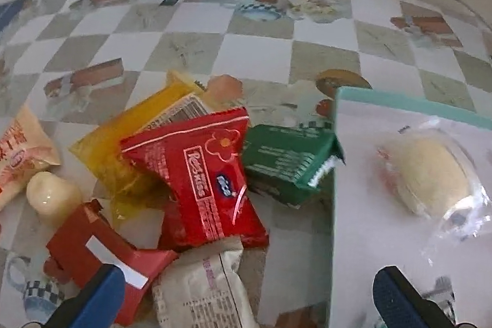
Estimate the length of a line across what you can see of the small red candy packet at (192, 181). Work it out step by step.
Real size ≈ 6.9 cm
Edges: (183, 122), (202, 244)
Apparent size = √((202 − 183)² + (244 − 122)²) = 123 px
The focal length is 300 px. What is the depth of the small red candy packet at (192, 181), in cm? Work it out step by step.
Distance = focal length × real size / apparent size = 300 × 6.9 / 123 = 16.8 cm
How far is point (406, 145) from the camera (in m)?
0.18
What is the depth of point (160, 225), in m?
0.19
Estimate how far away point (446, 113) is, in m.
0.20
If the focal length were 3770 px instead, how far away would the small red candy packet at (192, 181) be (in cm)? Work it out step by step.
Distance = focal length × real size / apparent size = 3770 × 6.9 / 123 = 211.5 cm
